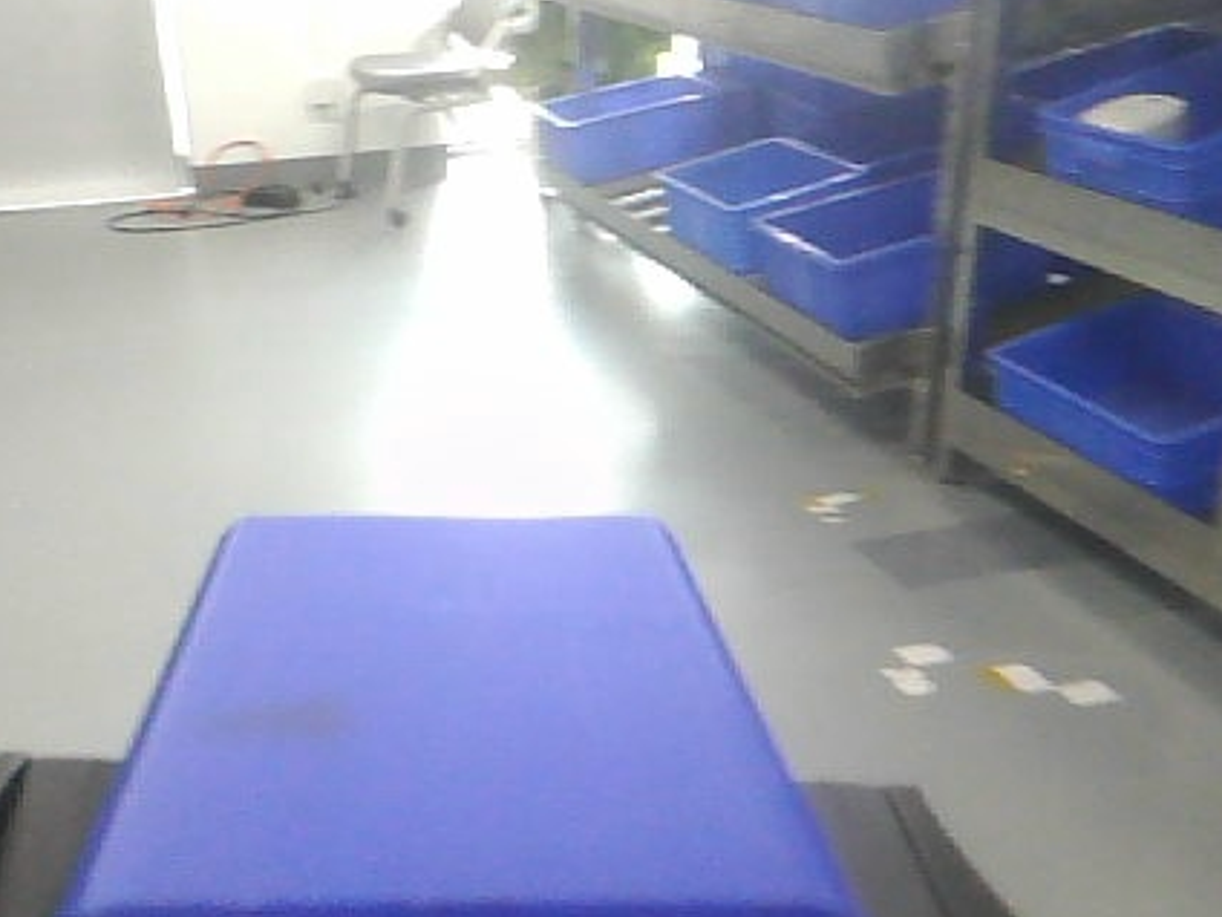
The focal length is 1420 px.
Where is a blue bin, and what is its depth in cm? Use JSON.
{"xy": [788, 174], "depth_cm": 316.6}
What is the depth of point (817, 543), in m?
2.308
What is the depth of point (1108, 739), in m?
1.816
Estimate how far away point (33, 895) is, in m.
0.095
